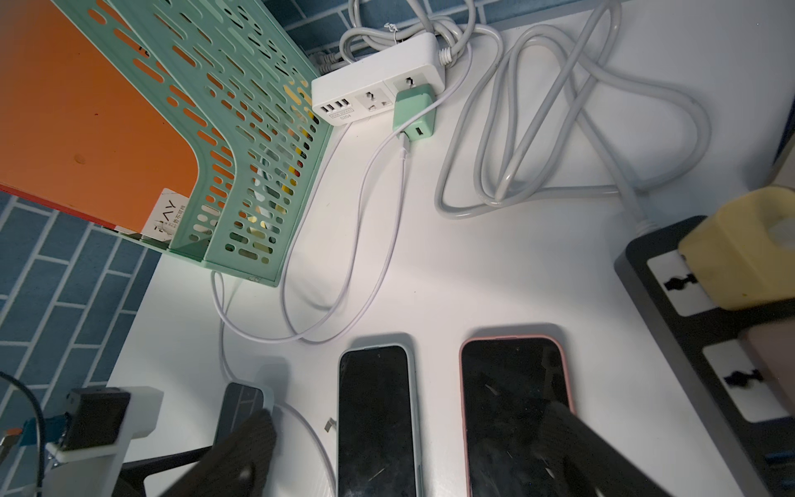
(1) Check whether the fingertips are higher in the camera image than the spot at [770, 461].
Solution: yes
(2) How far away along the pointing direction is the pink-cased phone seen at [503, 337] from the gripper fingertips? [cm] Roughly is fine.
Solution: 10 centimetres
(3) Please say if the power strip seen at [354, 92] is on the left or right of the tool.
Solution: left
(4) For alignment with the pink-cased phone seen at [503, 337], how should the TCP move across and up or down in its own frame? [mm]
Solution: right 76 millimetres and down 56 millimetres
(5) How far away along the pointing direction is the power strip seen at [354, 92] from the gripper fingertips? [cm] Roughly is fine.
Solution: 30 centimetres
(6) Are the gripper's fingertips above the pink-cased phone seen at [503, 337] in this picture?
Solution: no
